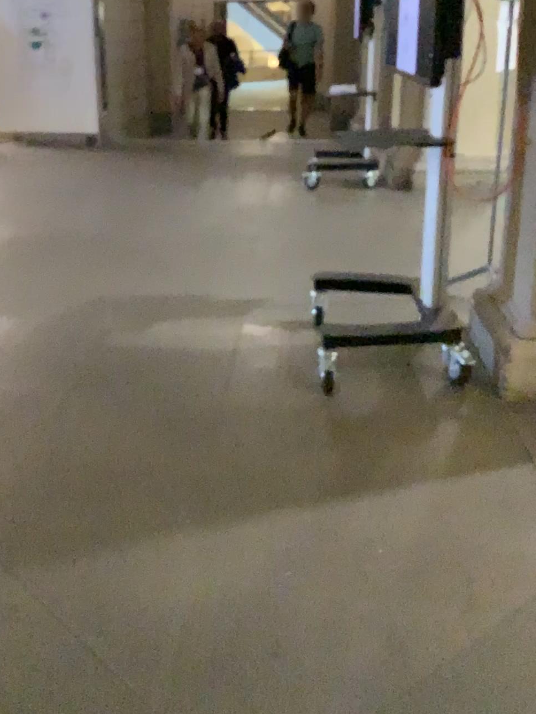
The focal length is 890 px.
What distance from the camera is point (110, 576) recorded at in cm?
228

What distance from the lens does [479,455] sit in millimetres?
2922

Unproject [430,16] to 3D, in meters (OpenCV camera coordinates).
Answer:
(0.52, -1.08, 2.79)

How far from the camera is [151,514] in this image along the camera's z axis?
8.41 ft

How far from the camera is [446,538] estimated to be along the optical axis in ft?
8.08

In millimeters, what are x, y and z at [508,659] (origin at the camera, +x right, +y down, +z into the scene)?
(519, 651, 2020)

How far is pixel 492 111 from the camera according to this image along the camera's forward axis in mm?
4057

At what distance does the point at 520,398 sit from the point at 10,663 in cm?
202

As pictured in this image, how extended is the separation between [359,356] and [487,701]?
192cm

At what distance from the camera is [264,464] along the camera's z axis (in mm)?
2855

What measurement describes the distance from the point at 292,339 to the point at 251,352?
24 cm

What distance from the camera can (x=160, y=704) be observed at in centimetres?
187

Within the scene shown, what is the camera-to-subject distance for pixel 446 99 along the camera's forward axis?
329 centimetres

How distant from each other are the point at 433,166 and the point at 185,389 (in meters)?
1.30

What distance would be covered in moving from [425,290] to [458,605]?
65.5 inches

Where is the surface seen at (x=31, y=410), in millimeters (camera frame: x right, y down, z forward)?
(-850, 193, 3199)

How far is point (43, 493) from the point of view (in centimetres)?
265

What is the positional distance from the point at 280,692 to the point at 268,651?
13 cm
